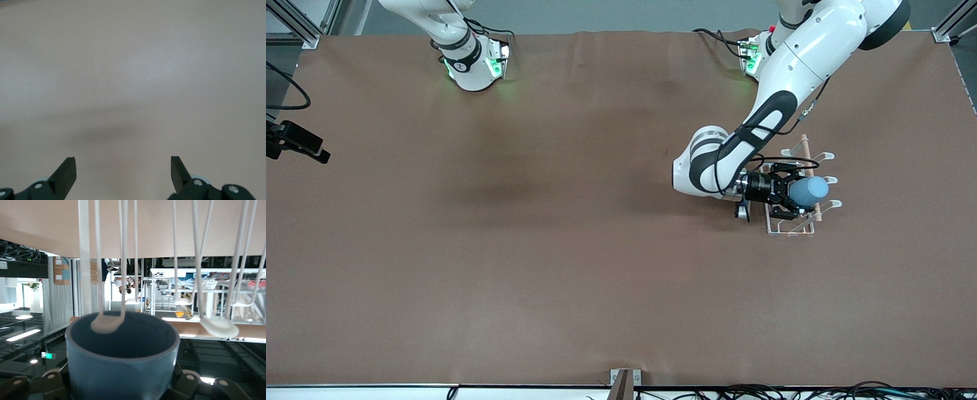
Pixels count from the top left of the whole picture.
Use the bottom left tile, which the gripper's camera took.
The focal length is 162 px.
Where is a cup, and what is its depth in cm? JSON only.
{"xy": [122, 363], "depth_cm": 7.7}
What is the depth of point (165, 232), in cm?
41.5
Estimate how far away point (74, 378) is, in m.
0.092
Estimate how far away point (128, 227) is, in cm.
37.9
